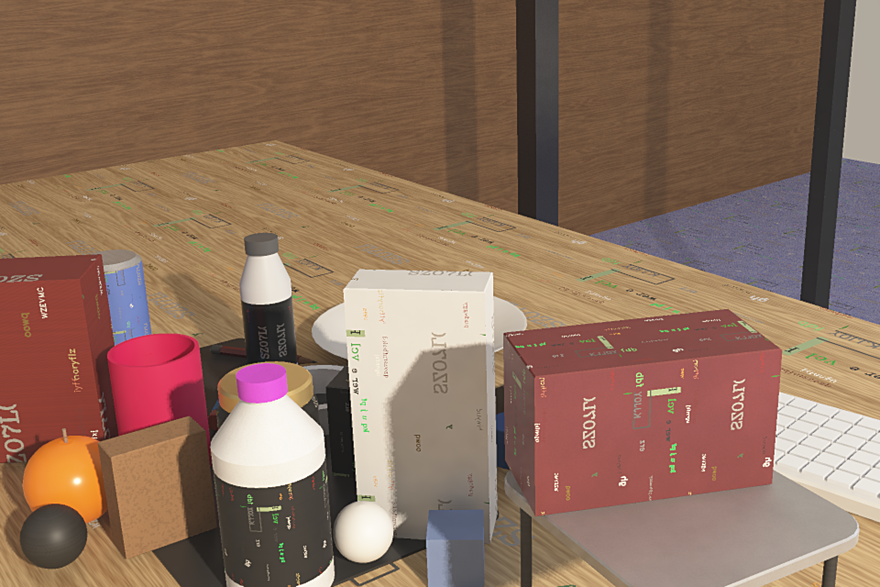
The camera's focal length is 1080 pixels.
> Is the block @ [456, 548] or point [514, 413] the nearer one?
point [514, 413]
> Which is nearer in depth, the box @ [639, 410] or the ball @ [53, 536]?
box
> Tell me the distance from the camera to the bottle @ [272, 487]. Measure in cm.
64
